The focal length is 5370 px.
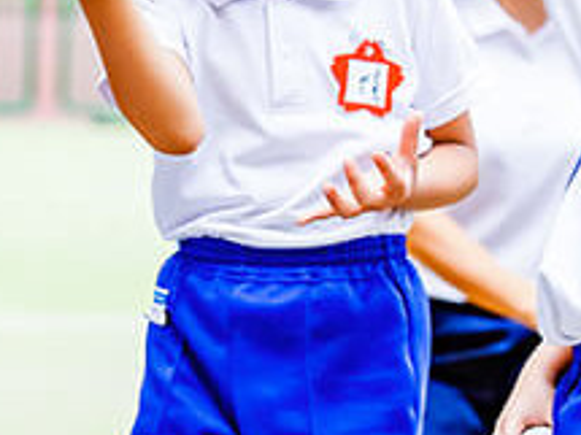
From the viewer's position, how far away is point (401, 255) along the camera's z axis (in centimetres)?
857

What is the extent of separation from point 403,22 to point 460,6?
3.02 m

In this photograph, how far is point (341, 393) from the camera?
27.1ft

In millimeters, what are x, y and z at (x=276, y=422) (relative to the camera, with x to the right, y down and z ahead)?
(-21, 313, 8202)

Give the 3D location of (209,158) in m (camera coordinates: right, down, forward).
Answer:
(-0.13, -0.09, 8.30)

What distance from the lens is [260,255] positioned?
27.1 feet

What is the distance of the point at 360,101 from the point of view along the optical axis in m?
8.37

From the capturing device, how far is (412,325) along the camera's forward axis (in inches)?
337

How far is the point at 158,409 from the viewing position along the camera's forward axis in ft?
27.1

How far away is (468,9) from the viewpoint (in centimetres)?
1154

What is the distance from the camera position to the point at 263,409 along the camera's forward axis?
8.19 m

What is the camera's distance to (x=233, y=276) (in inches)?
326

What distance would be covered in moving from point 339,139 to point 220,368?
400 mm

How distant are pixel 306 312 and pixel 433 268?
3.12 metres

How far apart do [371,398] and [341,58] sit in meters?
0.53

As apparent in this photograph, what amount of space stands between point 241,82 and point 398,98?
314 millimetres

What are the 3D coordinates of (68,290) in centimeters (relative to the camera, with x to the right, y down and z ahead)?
(-84, 28, 2033)

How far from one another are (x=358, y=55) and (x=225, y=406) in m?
0.59
